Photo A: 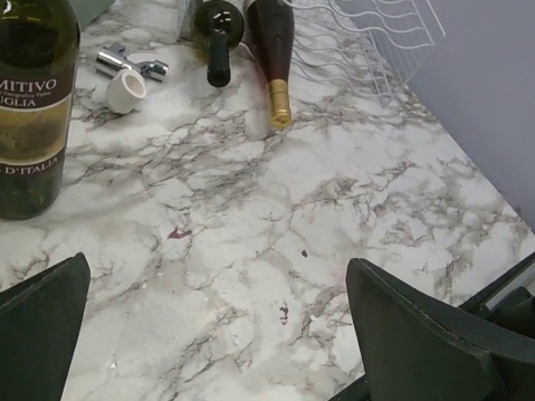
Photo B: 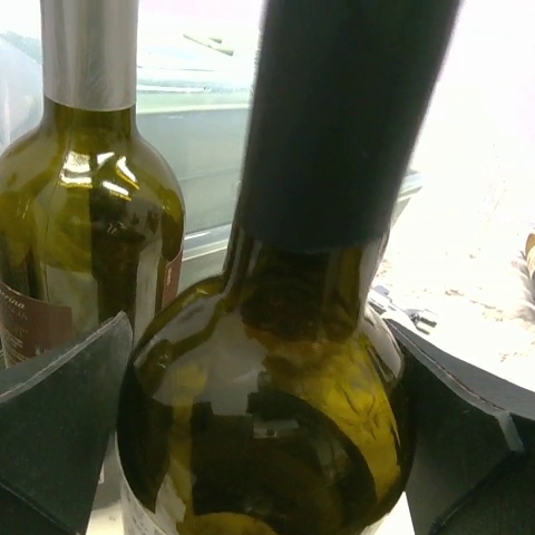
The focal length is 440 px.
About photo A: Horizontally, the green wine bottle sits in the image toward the left.
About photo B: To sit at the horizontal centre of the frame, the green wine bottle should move right.
